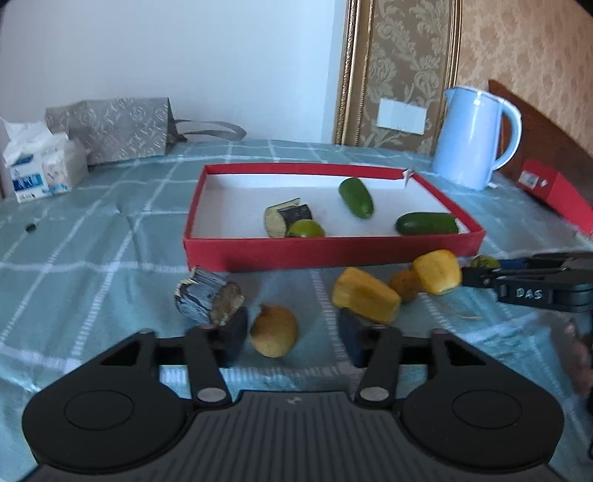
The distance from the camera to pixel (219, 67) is 642 mm.
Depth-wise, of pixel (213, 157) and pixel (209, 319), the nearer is pixel (209, 319).
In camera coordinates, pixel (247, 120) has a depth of 746 mm.
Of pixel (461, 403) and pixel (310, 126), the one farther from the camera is pixel (310, 126).
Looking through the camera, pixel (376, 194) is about 386 mm away.
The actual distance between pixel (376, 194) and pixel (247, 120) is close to 531 mm.
